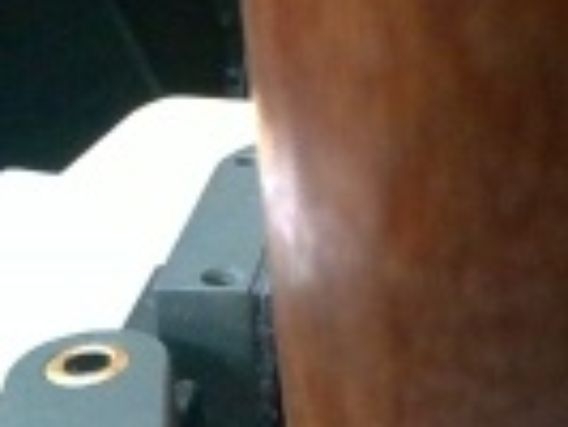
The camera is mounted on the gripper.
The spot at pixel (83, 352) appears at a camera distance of 8 centimeters.
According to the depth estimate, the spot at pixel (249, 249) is 9 centimeters from the camera.
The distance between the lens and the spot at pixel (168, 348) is 9 centimeters.
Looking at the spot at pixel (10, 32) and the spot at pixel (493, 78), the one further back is the spot at pixel (10, 32).
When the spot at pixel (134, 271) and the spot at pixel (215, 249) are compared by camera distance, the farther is the spot at pixel (134, 271).
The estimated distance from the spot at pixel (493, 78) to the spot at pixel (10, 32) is 126 centimeters.
